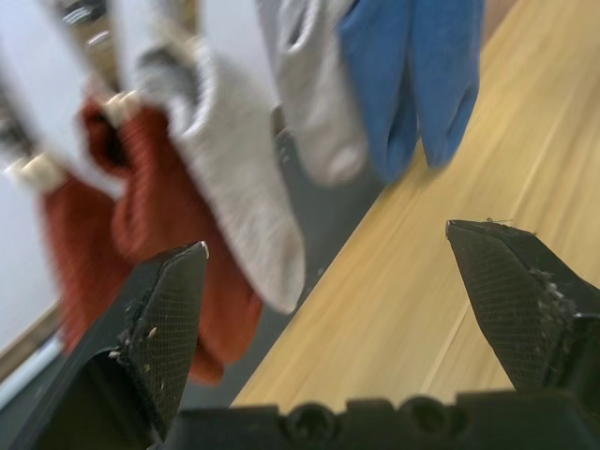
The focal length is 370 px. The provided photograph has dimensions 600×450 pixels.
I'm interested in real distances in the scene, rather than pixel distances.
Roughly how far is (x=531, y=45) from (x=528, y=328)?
0.446m

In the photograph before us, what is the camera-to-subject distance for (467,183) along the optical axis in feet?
1.053

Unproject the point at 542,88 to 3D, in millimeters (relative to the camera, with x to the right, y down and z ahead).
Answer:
(239, -135, 368)

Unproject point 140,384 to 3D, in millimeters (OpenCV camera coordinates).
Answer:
(-28, 28, 63)

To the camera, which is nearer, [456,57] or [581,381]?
[581,381]

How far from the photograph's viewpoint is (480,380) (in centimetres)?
23.6

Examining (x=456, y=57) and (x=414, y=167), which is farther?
(x=414, y=167)

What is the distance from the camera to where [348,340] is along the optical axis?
26.2 centimetres

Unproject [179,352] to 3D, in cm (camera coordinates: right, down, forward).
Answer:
(-2.7, 2.8, 7.9)

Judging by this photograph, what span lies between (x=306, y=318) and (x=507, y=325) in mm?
208

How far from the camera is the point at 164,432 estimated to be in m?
0.069

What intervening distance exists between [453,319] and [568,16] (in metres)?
0.400

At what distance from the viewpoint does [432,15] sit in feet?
0.717

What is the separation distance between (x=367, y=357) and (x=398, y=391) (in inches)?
1.12

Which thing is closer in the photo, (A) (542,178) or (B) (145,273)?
(B) (145,273)

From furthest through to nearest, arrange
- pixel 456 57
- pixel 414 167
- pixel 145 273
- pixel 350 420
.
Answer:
pixel 414 167 → pixel 456 57 → pixel 145 273 → pixel 350 420

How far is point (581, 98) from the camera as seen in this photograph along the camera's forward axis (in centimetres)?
35.5

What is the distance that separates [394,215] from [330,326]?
0.360ft

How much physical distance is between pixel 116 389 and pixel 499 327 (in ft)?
0.257

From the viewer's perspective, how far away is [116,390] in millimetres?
61

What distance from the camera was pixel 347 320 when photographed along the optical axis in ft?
0.887

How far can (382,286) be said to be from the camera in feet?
0.922

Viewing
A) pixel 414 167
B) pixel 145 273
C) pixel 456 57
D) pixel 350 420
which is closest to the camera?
pixel 350 420
